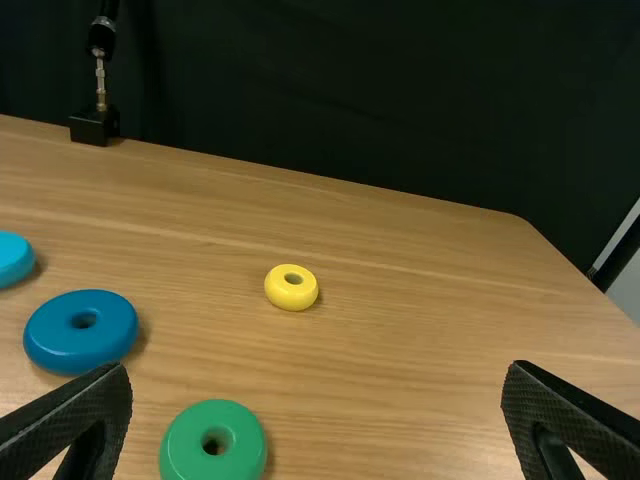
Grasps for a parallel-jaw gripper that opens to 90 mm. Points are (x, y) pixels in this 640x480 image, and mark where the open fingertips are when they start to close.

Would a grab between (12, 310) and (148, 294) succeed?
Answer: No

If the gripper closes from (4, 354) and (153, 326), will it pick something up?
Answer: Yes

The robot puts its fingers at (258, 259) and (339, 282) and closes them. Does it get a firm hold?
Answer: No

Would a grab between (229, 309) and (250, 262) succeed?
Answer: No

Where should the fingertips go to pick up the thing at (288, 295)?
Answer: [[252, 283], [326, 302]]

